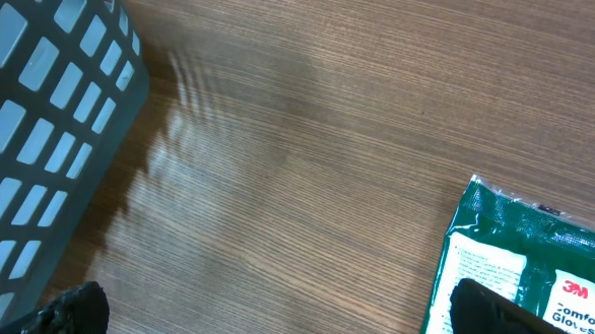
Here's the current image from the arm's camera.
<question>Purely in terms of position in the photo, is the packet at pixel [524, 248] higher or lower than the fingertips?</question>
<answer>higher</answer>
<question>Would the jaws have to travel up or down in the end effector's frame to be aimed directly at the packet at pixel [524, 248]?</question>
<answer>down</answer>
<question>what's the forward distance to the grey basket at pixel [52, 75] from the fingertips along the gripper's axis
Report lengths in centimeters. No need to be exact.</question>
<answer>12</answer>
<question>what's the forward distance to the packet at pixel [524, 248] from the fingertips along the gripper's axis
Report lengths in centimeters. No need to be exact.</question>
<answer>12</answer>
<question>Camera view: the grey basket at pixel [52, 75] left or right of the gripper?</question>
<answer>left</answer>
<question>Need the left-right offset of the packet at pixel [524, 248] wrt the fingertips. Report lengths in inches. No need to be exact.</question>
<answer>7 right</answer>
